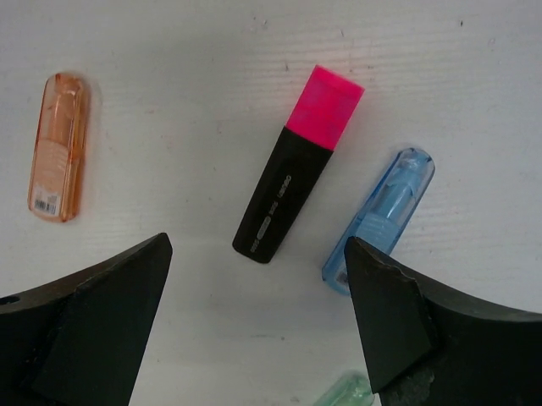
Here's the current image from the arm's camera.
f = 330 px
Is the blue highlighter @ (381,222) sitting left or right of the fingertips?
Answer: right
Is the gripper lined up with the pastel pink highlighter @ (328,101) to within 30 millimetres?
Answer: no
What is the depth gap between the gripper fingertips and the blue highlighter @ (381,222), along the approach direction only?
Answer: 18 millimetres
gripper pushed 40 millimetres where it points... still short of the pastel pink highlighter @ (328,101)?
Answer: yes
